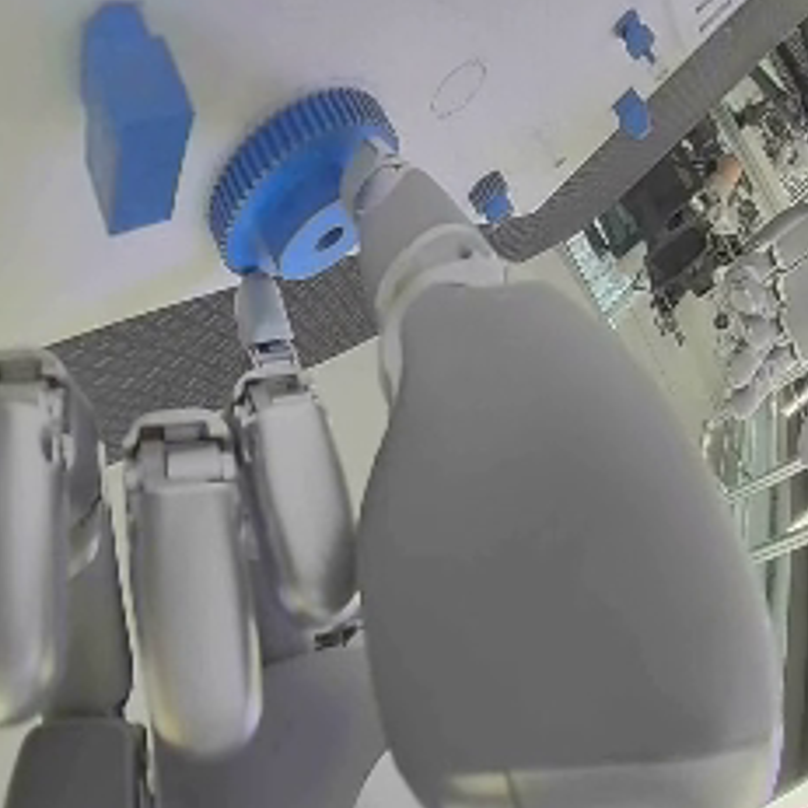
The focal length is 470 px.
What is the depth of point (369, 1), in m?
0.100
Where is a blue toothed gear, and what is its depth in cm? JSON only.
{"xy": [278, 204], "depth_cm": 12.4}
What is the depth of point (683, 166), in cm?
166.1
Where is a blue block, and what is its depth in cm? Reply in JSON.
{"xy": [138, 103], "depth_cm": 6.0}
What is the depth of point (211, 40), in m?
0.083
